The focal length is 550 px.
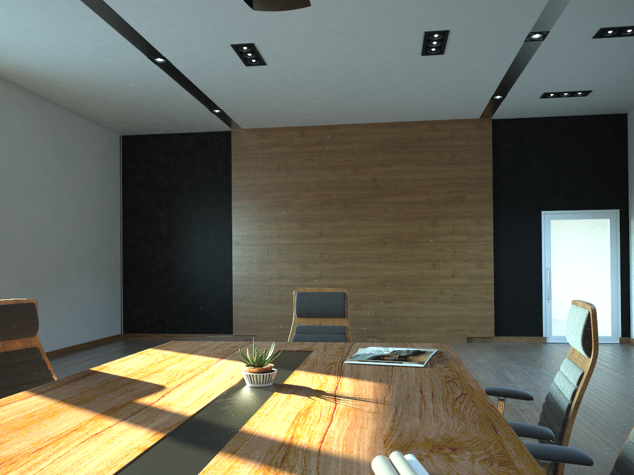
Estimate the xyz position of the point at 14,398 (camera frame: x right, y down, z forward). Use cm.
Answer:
(-112, 50, 203)

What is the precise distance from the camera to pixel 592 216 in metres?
8.91

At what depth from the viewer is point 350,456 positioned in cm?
138

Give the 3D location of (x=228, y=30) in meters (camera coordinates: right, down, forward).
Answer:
(-0.91, -2.39, 5.63)

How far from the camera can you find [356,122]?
923 cm

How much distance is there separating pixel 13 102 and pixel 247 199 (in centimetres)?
379

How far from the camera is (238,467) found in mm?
1309

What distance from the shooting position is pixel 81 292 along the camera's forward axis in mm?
8718

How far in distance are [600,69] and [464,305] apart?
3983mm

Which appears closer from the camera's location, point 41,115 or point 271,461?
point 271,461

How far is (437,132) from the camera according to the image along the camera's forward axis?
9148 millimetres

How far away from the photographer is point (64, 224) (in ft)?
27.2

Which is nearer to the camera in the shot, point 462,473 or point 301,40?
point 462,473

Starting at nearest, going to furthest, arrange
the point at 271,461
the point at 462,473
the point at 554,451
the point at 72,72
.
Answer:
the point at 462,473, the point at 271,461, the point at 554,451, the point at 72,72

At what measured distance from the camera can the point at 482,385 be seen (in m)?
5.82

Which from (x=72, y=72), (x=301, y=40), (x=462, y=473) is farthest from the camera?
(x=72, y=72)

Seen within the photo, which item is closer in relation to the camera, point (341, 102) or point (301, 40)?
point (301, 40)

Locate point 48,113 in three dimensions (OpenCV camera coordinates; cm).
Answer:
(-388, -216, 793)

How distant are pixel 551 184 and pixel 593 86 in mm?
1855

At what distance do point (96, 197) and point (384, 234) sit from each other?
16.0 feet

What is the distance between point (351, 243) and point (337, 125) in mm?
2026

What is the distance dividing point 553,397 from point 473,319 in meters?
6.88

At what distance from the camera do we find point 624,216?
8842mm
